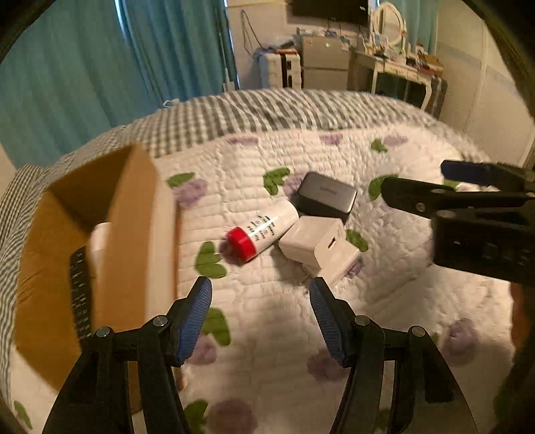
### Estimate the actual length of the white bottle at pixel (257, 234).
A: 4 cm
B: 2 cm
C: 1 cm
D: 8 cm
D

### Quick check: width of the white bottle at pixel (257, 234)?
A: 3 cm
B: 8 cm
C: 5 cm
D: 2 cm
A

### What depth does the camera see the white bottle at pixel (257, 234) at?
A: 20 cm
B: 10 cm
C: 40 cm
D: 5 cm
A

